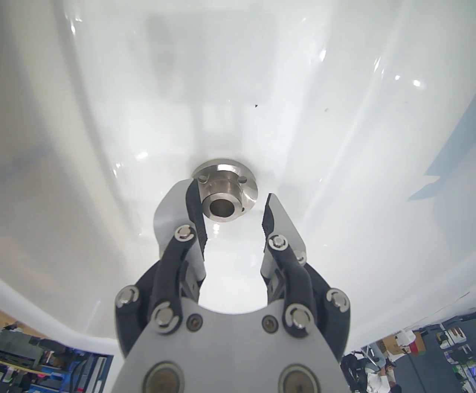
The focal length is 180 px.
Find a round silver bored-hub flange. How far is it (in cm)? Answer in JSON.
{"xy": [227, 184], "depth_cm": 12.5}
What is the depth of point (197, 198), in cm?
11.5
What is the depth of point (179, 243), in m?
0.084
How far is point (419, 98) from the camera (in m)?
0.103
